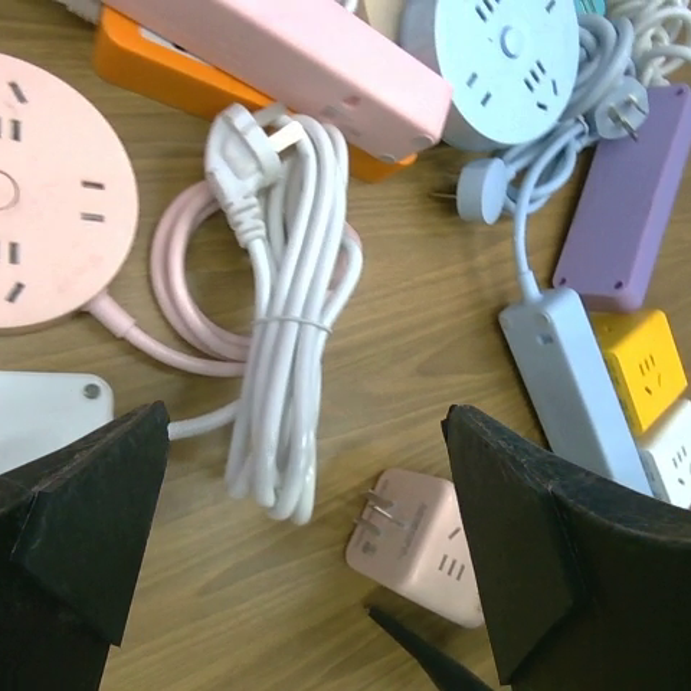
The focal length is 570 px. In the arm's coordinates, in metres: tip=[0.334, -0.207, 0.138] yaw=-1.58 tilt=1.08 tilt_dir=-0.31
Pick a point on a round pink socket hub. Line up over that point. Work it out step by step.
Round pink socket hub: at (0, 183)
Spot straight below the gripper: (199, 415)
Offset right in the picture ≈ -0.078 m
Offset up in the picture ≈ 0.082 m
Picture right, in the arm's axes = (cos(yaw), sin(yaw)) = (cos(-1.58), sin(-1.58)) = (-0.009, -1.000)
Picture up, in the arm's axes = (-sin(yaw), cos(yaw)) = (1.000, -0.009)
Move = offset right · picture right + offset up · picture up = -0.078 · (-0.009, -1.000) + 0.082 · (1.000, -0.009) = (0.083, 0.077) m
Target = tip + move = (0.334, -0.207) + (0.083, 0.077) = (0.417, -0.130) m
Length of the move = √(0.083² + 0.077²) = 0.113 m
Lined up already (within 0.02 m)? 0.113 ≥ 0.02, so no
